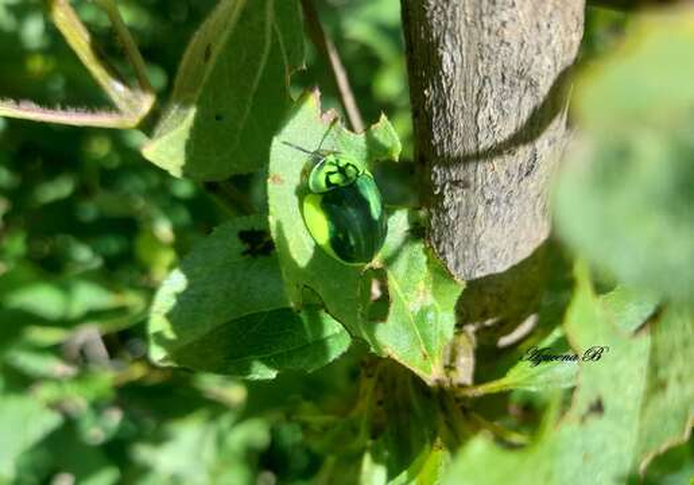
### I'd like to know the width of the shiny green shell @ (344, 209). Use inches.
About 0.3 inches across.

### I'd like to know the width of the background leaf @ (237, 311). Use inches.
About 0.7 inches across.

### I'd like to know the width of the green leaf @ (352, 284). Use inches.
About 0.6 inches across.

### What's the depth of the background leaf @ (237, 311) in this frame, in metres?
Roughly 0.162 metres from the viewpoint.

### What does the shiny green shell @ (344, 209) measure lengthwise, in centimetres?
That's around 1.2 centimetres.

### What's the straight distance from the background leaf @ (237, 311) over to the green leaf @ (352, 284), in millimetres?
That's roughly 16 millimetres.

